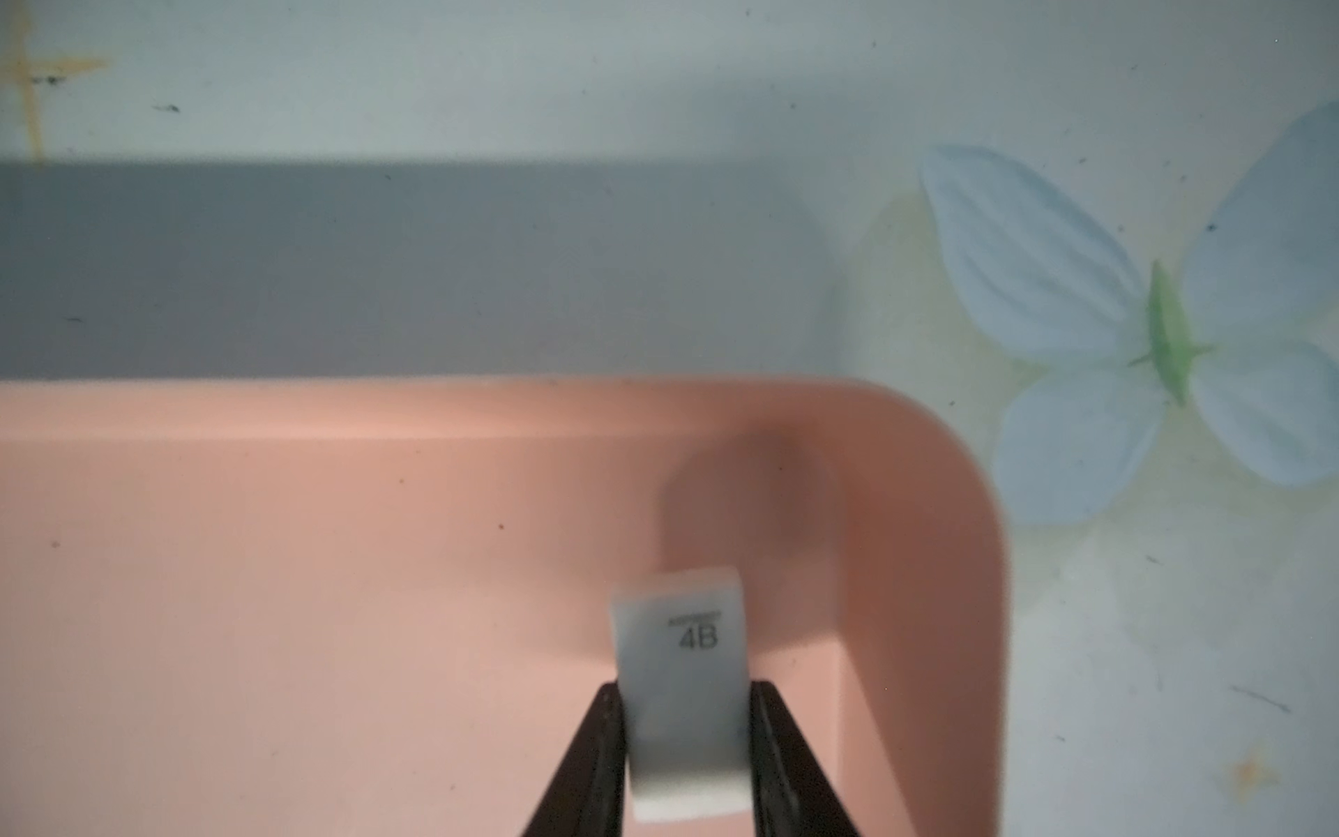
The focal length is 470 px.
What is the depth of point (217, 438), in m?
0.103
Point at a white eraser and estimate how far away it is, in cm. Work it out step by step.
Location: (681, 649)
Endpoints: (623, 701), (748, 689)
Size in pixels = √((748 - 623)² + (701 - 689)²) = 126 px
Actual size ≈ 2.3 cm
Depth = focal length × actual size / size in pixels = 470 × 2.3 / 126 = 8.6 cm
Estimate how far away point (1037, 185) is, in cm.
10.7
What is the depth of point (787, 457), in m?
0.109
